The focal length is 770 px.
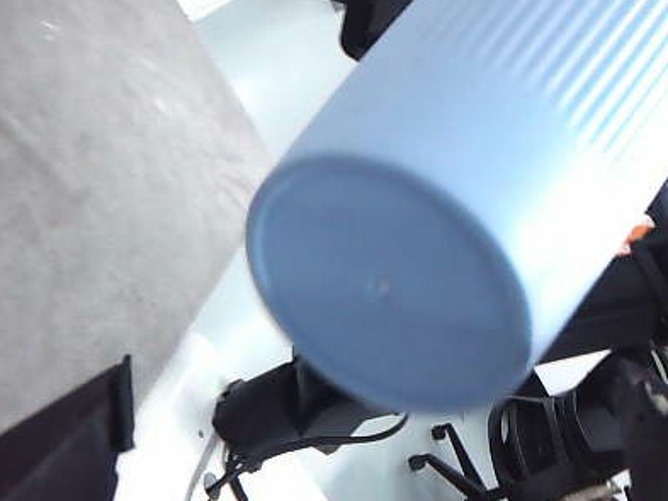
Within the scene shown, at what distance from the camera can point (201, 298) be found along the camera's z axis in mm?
661

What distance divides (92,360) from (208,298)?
0.165m

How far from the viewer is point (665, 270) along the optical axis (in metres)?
0.485

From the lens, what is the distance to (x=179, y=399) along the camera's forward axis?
1.876ft

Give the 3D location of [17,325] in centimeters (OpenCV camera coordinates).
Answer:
(-18.7, 4.4, 47.4)

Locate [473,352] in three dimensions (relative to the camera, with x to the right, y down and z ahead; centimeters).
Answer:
(2.4, 1.8, 13.5)

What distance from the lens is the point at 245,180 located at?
0.840 m

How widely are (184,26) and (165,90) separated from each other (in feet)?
0.474

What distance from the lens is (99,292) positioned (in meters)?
0.551

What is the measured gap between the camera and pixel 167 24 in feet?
2.764

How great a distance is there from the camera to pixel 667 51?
0.148m

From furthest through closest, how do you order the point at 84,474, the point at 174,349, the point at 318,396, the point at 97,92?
the point at 97,92
the point at 174,349
the point at 318,396
the point at 84,474

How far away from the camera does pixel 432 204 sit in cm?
12.3

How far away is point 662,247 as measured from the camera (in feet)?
1.593

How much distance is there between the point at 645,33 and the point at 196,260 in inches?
22.27

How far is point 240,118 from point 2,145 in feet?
1.316

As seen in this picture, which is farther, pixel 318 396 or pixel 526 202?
pixel 318 396

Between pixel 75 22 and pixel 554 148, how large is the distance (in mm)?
633

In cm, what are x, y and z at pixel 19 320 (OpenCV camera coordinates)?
(-18.7, 4.1, 47.6)

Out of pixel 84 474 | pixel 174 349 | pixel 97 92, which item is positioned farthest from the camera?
pixel 97 92

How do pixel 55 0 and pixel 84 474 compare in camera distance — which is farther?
pixel 55 0

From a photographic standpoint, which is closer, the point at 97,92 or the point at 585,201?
the point at 585,201

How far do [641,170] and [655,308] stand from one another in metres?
0.371
